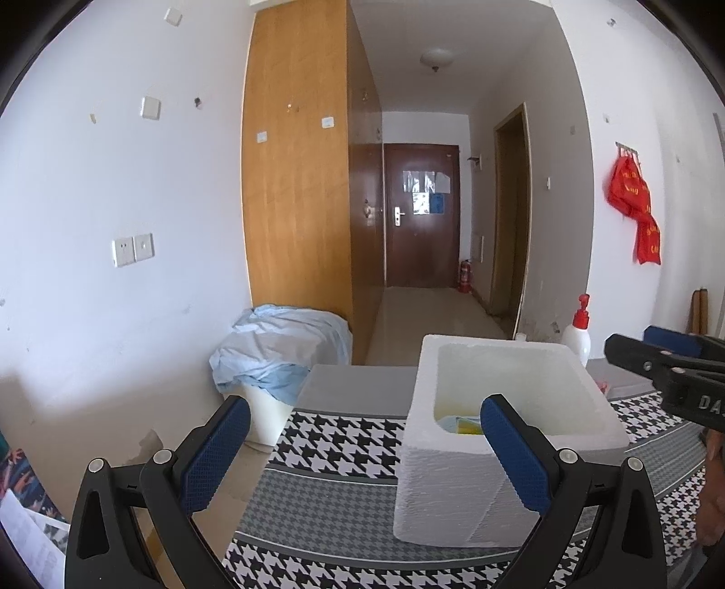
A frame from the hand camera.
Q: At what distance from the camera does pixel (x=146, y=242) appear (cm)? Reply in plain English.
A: The range from the camera to pixel (x=146, y=242) is 72.5 centimetres.
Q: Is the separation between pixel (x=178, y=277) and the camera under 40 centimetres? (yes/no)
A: No
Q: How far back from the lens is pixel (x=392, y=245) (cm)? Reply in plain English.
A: The z-distance from the camera to pixel (x=392, y=245) is 377.7 centimetres.
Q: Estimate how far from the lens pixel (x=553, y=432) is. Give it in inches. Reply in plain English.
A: Pixel (x=553, y=432) lies at roughly 9.0 inches from the camera.
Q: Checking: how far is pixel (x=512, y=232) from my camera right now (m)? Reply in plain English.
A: Pixel (x=512, y=232) has a depth from the camera of 2.447 metres.
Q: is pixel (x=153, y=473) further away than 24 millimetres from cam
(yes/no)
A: Yes
